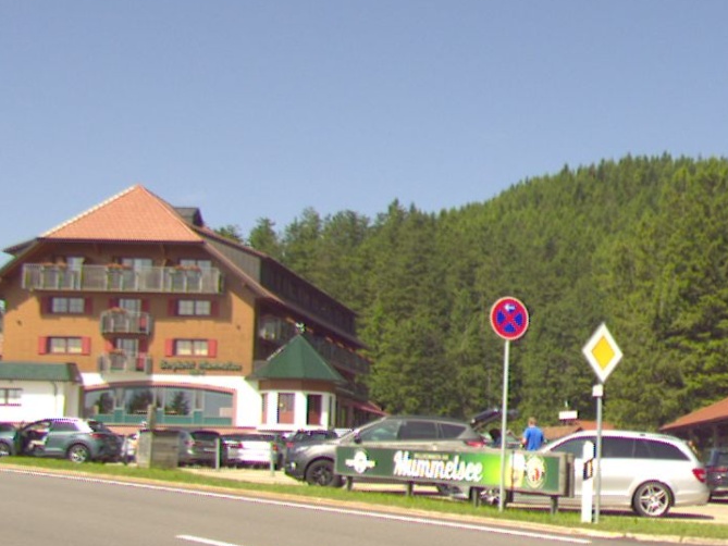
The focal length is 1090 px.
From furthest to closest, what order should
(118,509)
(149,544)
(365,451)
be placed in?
(365,451), (118,509), (149,544)

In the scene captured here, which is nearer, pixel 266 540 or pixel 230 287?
pixel 266 540

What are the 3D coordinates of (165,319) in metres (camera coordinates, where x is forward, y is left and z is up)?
(84.95, 13.95, -3.52)

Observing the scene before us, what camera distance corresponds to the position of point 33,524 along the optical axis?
49.7ft

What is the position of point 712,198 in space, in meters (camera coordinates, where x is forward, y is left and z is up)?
(71.75, -23.53, 5.15)

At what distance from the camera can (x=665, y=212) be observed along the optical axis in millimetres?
73687

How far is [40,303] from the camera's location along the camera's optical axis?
86951 millimetres

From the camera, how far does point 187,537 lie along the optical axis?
1326cm

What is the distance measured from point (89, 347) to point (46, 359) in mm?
3205

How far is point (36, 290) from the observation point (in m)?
85.7

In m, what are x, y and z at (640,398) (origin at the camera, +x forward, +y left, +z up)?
(66.07, -17.17, -7.55)

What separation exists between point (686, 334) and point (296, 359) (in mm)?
28827

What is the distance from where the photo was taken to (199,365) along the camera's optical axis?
83576 mm

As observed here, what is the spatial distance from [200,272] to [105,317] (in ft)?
26.6

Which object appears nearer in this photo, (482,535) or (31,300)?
(482,535)

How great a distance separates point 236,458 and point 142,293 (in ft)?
142

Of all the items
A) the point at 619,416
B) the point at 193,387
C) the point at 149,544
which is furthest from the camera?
the point at 193,387

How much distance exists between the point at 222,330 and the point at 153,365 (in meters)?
5.53

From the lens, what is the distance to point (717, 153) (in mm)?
1291

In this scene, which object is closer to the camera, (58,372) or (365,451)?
(365,451)

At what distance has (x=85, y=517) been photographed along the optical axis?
53.4 ft

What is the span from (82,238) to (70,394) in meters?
11.0

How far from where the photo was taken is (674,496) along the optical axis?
17.5m
